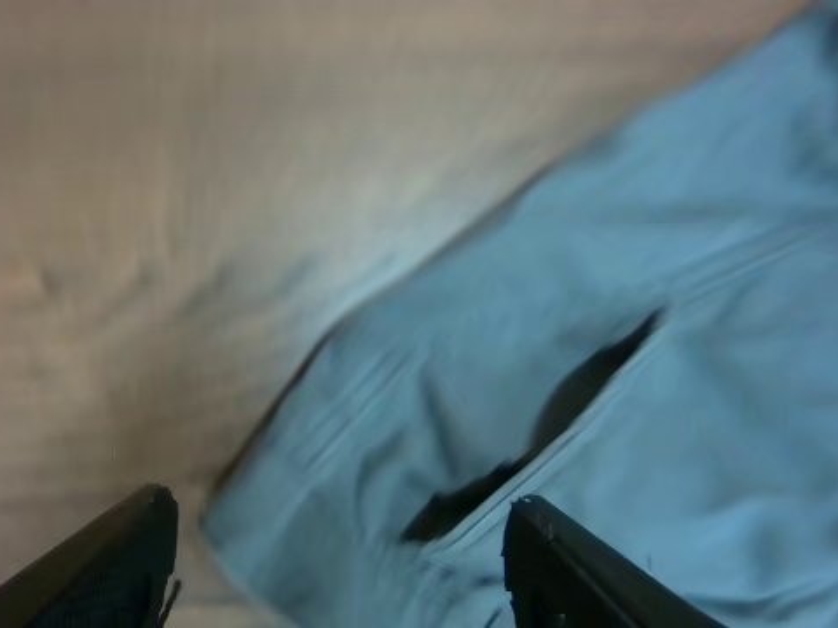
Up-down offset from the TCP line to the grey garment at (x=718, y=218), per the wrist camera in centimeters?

0.3 up

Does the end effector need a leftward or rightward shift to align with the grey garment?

right

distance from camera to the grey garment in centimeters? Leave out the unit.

24.2

